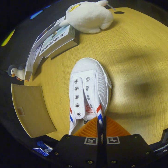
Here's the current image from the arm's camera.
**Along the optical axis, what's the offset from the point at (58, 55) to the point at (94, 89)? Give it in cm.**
About -18.4 cm.

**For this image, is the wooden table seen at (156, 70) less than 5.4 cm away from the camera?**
No.

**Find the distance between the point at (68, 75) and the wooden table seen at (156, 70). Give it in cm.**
About 26.3 cm.

